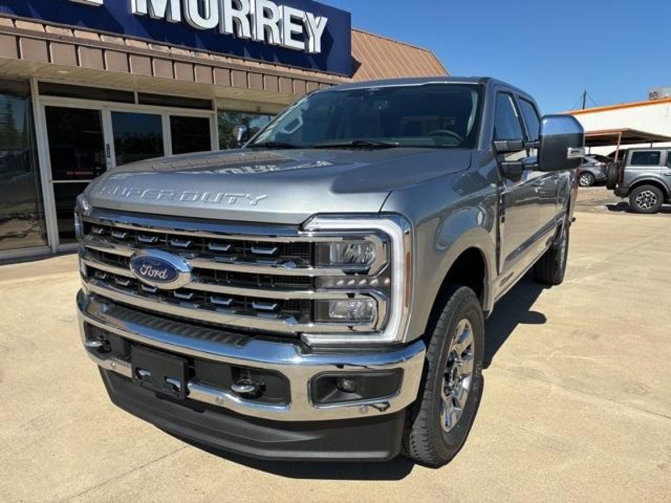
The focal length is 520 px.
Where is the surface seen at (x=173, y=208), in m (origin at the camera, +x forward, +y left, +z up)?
(2.14, 0.66, 0.17)

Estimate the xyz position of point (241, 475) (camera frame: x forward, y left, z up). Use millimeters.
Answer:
(2506, 452, -1076)

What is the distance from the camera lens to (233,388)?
2.05 meters

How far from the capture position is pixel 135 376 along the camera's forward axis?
7.77 feet

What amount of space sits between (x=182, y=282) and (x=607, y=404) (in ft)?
8.56

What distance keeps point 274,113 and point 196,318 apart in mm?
10162

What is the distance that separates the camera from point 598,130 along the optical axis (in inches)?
1224

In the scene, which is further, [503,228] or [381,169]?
[503,228]

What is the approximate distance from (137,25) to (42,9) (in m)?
1.30

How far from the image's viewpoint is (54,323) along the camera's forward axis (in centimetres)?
474

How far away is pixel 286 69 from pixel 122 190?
26.1 ft

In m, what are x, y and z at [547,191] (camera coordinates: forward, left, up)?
(4.55, -1.85, 0.53)

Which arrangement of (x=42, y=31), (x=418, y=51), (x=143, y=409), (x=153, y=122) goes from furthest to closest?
(x=418, y=51) > (x=153, y=122) > (x=42, y=31) > (x=143, y=409)

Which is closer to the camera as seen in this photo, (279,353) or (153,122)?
(279,353)

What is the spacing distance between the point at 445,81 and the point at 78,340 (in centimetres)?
354

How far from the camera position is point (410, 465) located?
256 cm

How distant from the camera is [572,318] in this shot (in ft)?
15.9

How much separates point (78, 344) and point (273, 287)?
298cm

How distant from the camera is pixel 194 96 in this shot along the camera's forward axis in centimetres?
988

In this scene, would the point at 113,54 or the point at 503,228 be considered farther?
the point at 113,54

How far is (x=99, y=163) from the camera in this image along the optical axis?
8.73m

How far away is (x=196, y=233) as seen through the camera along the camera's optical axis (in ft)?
6.82

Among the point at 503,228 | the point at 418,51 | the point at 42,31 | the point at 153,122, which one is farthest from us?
the point at 418,51
